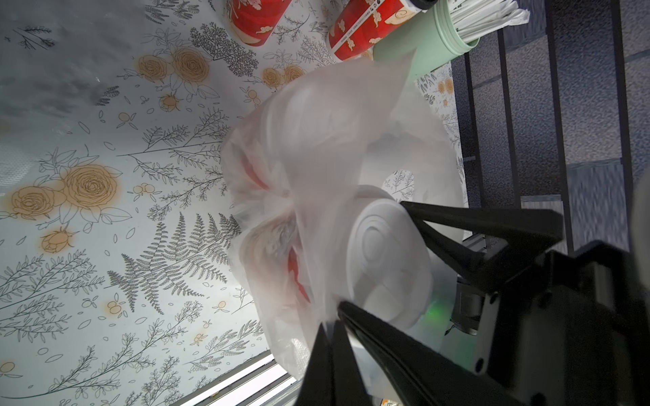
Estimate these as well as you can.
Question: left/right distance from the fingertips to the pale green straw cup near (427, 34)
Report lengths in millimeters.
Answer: Roughly 162mm right.

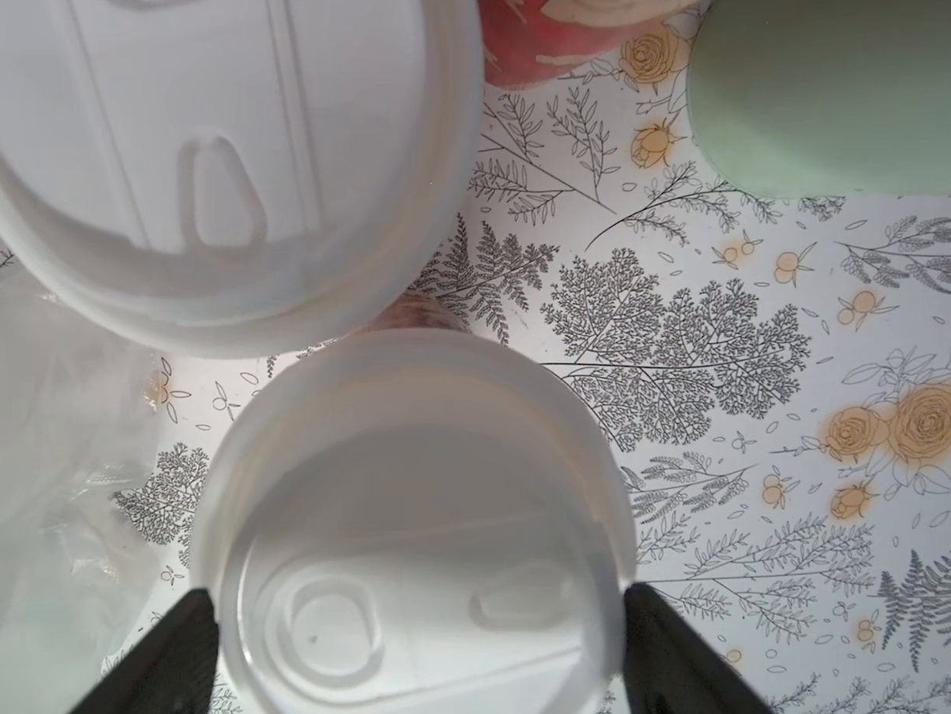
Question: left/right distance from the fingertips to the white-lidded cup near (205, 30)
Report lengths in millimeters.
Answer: Roughly 30mm left.

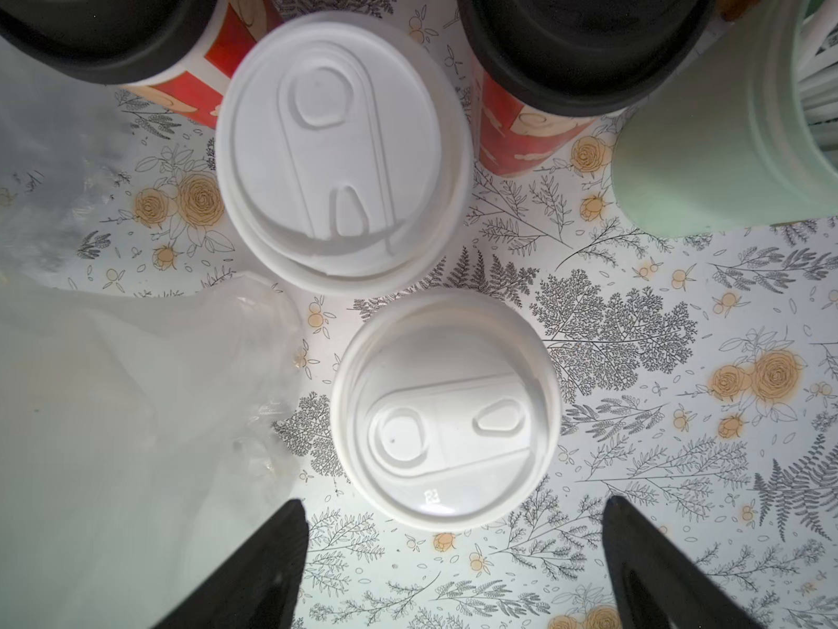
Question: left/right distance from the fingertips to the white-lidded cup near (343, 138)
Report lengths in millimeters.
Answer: Roughly 35mm left.

